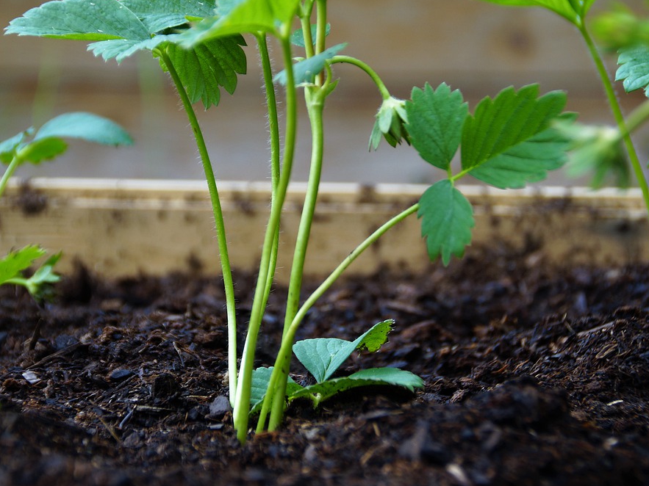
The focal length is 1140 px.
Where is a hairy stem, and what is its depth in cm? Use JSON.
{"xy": [216, 216], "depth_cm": 31.8}
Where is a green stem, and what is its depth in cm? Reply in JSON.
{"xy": [267, 251], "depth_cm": 29.2}
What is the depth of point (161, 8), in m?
0.306
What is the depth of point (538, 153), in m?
0.296
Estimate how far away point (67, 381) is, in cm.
33.2
